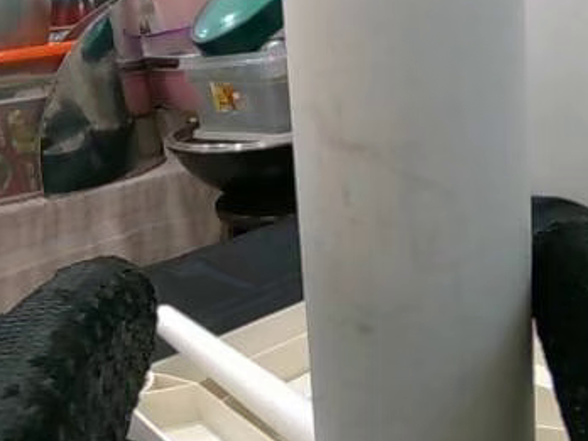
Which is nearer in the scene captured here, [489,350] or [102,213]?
[489,350]

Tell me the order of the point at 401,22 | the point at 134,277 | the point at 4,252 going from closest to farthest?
the point at 401,22 → the point at 134,277 → the point at 4,252

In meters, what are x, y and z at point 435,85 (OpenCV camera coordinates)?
(0.016, -0.015, 0.077)

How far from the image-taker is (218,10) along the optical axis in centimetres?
112.5

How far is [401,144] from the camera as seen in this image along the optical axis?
7.9 centimetres

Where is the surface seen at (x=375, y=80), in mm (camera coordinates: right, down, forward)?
(9, -16, 78)

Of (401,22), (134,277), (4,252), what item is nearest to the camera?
(401,22)

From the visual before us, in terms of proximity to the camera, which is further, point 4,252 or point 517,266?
point 4,252

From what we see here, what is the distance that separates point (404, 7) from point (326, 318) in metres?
0.04

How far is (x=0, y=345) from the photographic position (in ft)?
0.25

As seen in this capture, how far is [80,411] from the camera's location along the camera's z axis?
0.07m

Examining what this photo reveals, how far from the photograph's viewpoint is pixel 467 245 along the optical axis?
0.08 m

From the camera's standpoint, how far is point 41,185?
1264 millimetres

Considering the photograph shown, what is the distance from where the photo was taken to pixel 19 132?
4.064 ft

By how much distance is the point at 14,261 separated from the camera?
1221 millimetres

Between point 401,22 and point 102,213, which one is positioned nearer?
point 401,22

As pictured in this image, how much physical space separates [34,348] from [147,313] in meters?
0.03

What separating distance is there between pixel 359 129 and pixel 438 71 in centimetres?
1.1

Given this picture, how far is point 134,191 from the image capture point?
1306 mm

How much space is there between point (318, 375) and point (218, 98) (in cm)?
113.5

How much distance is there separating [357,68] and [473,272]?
0.03 metres

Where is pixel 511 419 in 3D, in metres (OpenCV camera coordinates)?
(0.028, 0.026, 0.089)

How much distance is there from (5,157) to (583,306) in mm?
1283
